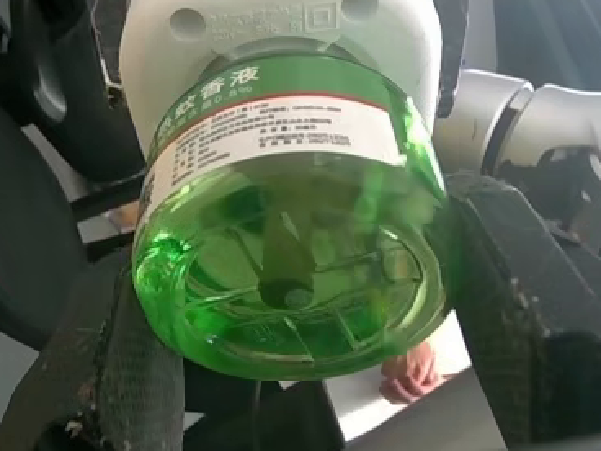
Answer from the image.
Determine the physical width of the green bottle. I need it in mm. A rough figure will do. -> I'd estimate 39 mm.
